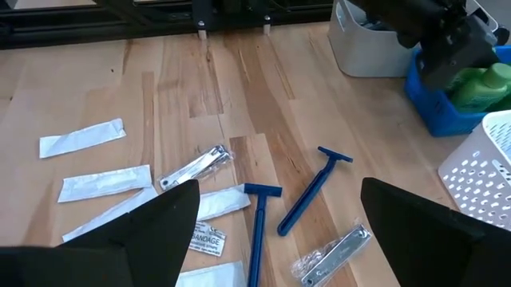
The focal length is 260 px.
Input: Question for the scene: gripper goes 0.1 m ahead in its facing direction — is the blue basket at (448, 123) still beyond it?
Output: yes
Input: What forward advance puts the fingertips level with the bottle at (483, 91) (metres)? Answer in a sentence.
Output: To be level with the bottle at (483, 91), the gripper must still advance 0.176 m.
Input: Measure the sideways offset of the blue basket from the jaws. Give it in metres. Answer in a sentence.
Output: The arm's lateral step to align the jaws with the blue basket is 0.207 m to the right.
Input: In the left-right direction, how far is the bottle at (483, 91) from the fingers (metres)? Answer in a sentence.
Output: The TCP must translate sideways to align with the bottle at (483, 91), by 0.223 m to the right.
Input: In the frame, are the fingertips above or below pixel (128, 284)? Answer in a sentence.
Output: The fingertips appear above pixel (128, 284) in the frame.
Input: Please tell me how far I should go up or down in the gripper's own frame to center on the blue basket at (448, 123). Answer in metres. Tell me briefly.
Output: It's 0.027 m down in the gripper's frame.
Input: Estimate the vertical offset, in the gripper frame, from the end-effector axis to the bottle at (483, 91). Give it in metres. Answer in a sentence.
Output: According to the wrist camera, the bottle at (483, 91) sits relative to the claw's center line at 0.013 m up.
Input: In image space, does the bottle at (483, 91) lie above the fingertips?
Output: Yes.
